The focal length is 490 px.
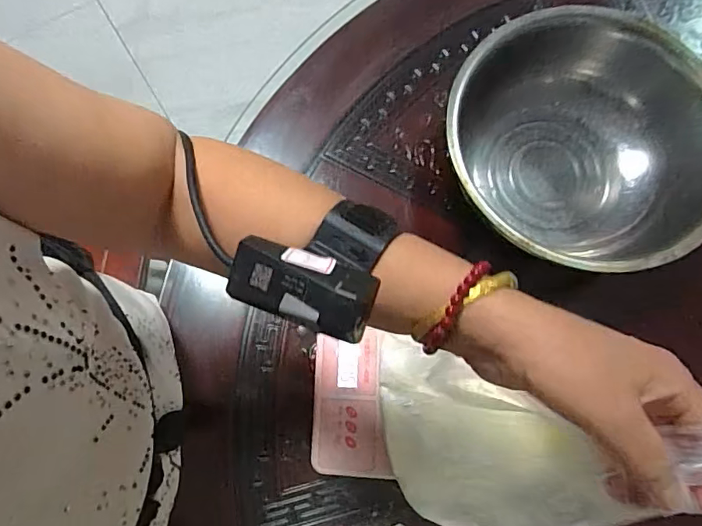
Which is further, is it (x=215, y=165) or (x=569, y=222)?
(x=569, y=222)

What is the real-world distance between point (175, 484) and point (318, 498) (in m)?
0.169

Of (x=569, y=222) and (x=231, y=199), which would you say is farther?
(x=569, y=222)

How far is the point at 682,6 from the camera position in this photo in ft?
2.326

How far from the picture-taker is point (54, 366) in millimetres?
205

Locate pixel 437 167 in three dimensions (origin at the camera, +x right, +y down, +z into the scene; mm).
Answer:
(103, -114, 625)

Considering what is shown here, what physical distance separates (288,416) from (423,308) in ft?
1.063

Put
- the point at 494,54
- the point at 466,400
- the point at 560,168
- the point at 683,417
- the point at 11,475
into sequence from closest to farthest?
the point at 11,475 → the point at 683,417 → the point at 466,400 → the point at 494,54 → the point at 560,168

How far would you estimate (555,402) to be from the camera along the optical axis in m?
0.230

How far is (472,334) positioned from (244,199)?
0.135 m

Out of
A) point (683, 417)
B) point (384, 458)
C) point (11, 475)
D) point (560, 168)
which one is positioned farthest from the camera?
point (560, 168)

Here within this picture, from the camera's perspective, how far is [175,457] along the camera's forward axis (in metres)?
0.382

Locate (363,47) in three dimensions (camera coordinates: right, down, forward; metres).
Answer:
(0.013, -0.271, 0.650)

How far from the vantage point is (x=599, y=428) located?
222 millimetres

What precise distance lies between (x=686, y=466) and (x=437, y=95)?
1.670 ft

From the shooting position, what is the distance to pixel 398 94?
0.640 meters

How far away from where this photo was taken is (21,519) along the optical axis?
7.65 inches

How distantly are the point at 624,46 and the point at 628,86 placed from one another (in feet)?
0.141

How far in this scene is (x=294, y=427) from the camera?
51.6cm

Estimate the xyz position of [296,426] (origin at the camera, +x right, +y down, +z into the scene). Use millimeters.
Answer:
(-60, 177, 516)

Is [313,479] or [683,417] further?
[313,479]

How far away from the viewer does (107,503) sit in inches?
10.13

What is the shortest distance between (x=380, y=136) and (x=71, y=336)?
0.472 meters
